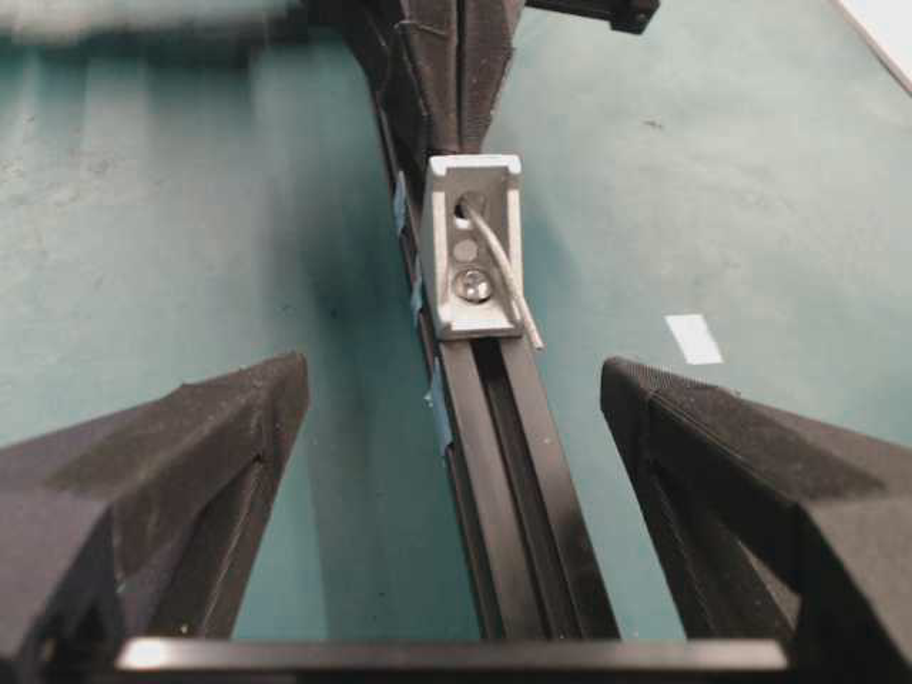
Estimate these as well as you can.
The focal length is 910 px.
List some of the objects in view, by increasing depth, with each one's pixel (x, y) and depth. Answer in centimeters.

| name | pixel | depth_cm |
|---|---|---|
| silver metal bracket | [468, 292] | 19.4 |
| white tape piece | [693, 335] | 24.6 |

